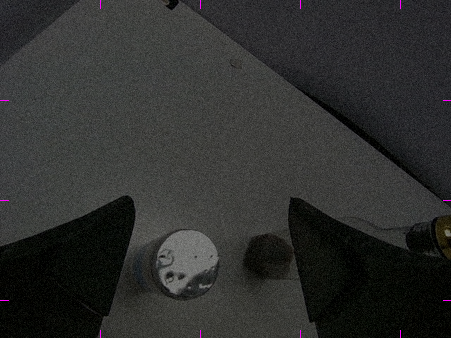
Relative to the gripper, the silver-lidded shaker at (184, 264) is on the left.
